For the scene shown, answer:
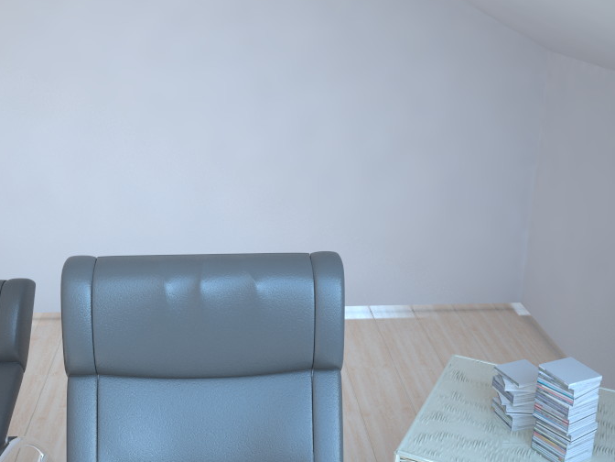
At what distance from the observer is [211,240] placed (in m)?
4.53

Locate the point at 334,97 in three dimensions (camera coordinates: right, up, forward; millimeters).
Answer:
(143, 712, 4342)

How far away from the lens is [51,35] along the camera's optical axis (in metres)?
4.06

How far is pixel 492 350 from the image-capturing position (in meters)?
4.39

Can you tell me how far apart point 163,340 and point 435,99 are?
2754 millimetres

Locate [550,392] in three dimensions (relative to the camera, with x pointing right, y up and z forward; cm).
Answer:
(74, -49, 255)

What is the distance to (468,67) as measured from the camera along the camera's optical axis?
4.37m

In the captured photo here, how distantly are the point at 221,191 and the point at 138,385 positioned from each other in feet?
7.98

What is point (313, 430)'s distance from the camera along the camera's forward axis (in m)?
2.07

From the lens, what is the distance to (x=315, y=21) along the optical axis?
4.20 metres

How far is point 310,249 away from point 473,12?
1545mm

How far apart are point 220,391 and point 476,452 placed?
969 mm

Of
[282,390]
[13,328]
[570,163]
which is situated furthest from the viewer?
[570,163]

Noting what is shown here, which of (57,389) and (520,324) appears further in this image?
(520,324)

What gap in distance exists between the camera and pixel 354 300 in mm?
4756

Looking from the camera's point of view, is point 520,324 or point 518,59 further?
point 520,324

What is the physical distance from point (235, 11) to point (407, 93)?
1017mm

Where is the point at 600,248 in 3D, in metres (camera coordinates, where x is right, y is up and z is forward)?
(1.36, -0.08, 3.87)

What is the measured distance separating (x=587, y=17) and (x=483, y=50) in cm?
172

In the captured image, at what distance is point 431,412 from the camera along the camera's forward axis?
9.36 feet

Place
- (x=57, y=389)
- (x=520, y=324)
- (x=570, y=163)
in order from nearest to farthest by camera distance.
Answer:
(x=57, y=389) → (x=570, y=163) → (x=520, y=324)

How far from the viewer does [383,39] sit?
14.0ft

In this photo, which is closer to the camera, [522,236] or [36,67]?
[36,67]
